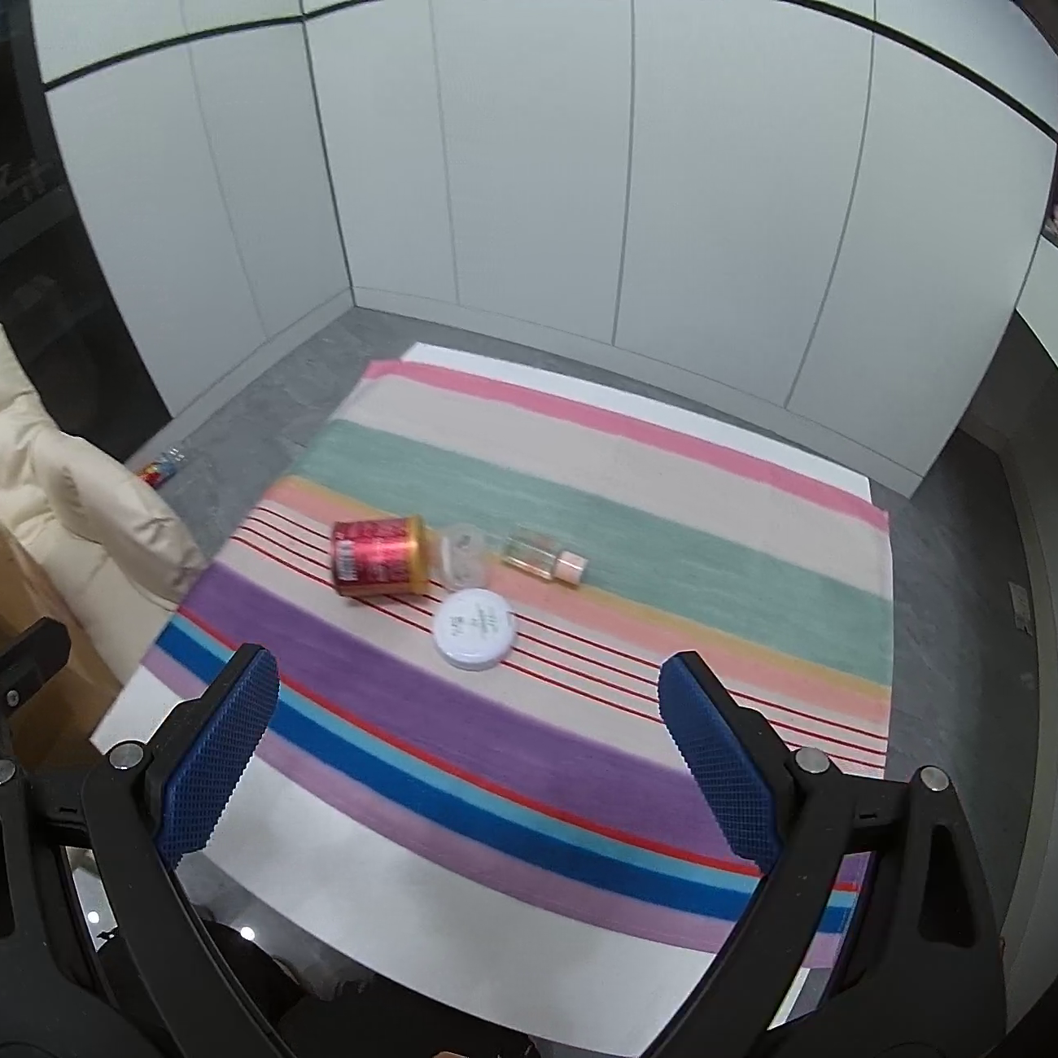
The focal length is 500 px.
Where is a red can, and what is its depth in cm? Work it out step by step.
Position in the image: (382, 556)
Endpoints: (379, 518), (384, 596)
Size in the image = sqrt((384 - 379)**2 + (596 - 518)**2) = 78 px
Real size ~ 5.5 cm
Depth = focal length * real size / size in the image = 500 * 5.5 / 78 = 35.3 cm
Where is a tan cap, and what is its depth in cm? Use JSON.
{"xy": [568, 567], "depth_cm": 36.4}
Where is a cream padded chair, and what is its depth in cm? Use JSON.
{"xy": [57, 473], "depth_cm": 41.2}
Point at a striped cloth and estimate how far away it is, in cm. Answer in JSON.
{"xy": [545, 733], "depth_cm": 30.8}
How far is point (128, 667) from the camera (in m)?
0.39
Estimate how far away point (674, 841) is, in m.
0.25
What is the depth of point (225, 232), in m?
1.07
